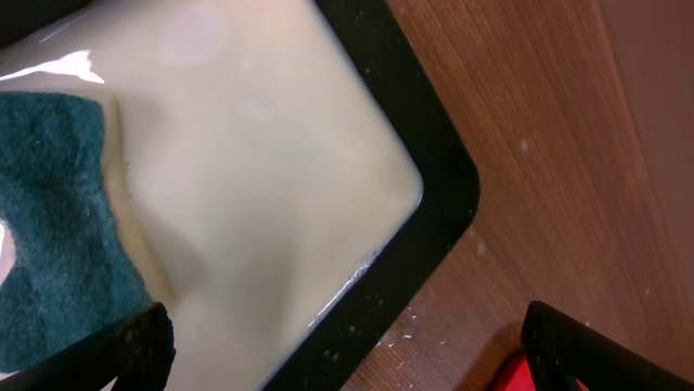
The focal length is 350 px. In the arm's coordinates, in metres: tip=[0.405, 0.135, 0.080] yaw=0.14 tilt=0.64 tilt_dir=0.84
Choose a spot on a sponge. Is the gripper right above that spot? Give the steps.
Sponge: at (73, 287)
Spot straight below the gripper: (257, 255)
Gap right in the image ≈ -0.071 m
Gap up in the image ≈ -0.001 m
Image right, in the arm's axes = (cos(yaw), sin(yaw)) = (cos(0.14), sin(0.14)) = (0.990, 0.140)
Image up, in the arm's axes = (-sin(yaw), cos(yaw)) = (-0.140, 0.990)
Move = gap right × image right + gap up × image up = -0.071 × (0.990, 0.140) + (-0.001) × (-0.140, 0.990) = (-0.070, -0.011) m
Target = tip + move = (0.405, 0.135) + (-0.070, -0.011) = (0.335, 0.124) m
Distance to move = √((-0.070)² + (-0.011)²) = 0.071 m
Lined up (within 0.02 m)? 0.071 ≥ 0.02, so no
